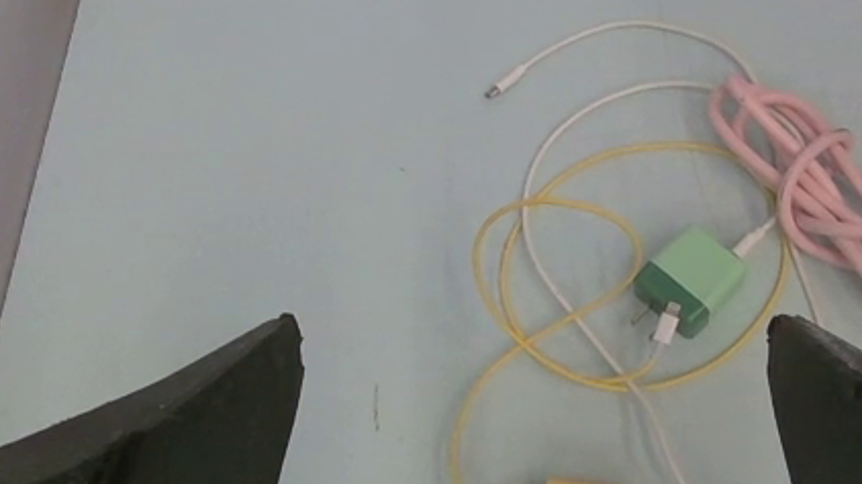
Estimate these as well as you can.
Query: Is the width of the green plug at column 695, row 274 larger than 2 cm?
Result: yes
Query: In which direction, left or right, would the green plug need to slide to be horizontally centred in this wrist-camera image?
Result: left
